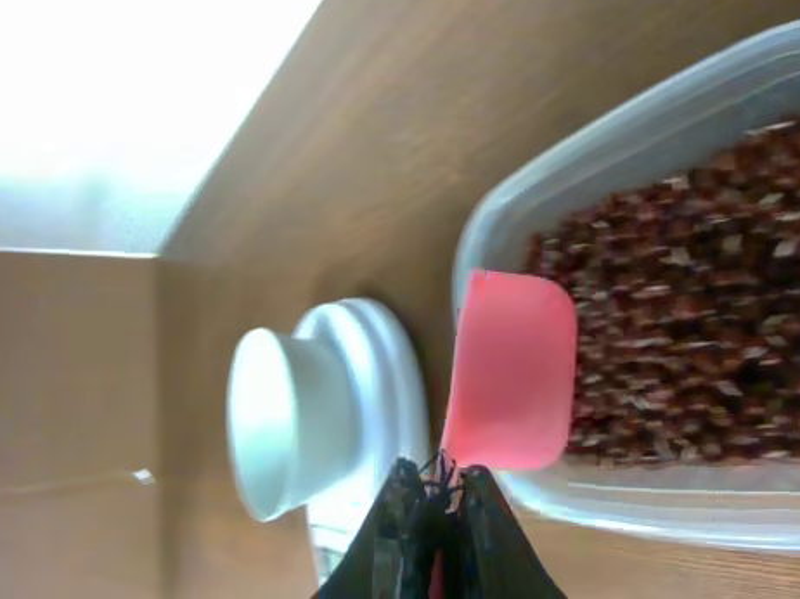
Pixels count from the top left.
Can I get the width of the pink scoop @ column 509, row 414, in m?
0.024 meters

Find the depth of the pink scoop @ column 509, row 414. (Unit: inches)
4.1 inches

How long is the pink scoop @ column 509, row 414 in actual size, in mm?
39 millimeters

